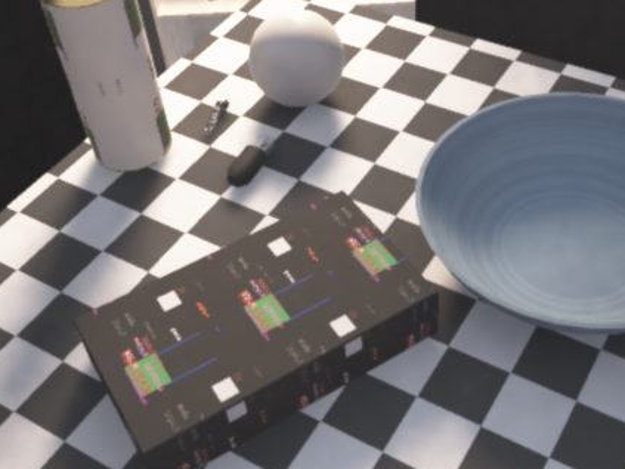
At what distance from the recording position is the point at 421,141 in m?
0.602

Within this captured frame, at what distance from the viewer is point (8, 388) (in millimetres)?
496

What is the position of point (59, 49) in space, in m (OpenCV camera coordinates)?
(-0.150, -0.110, 0.543)

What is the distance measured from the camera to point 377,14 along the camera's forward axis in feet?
2.333

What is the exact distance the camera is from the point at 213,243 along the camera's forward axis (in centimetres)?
55.5

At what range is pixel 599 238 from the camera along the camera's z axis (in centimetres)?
52.3

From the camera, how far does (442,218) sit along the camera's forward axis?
0.516 metres

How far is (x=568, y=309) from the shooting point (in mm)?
489

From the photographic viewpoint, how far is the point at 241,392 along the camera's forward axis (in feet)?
1.432

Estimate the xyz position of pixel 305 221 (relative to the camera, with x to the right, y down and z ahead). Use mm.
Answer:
(-4, -8, 511)

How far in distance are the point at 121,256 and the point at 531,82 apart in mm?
308

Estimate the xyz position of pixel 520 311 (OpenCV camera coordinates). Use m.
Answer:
(0.102, 0.038, 0.439)

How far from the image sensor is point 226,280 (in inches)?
19.14
